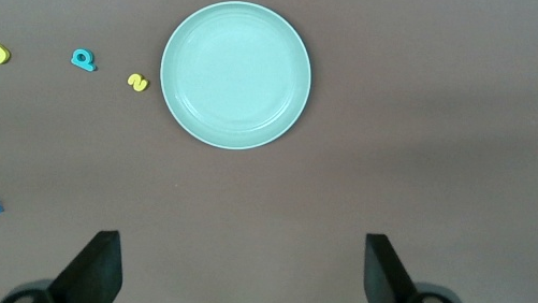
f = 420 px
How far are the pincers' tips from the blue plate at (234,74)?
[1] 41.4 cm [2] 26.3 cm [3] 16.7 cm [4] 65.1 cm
1
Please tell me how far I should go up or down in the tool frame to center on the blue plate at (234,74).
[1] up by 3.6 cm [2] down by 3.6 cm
1
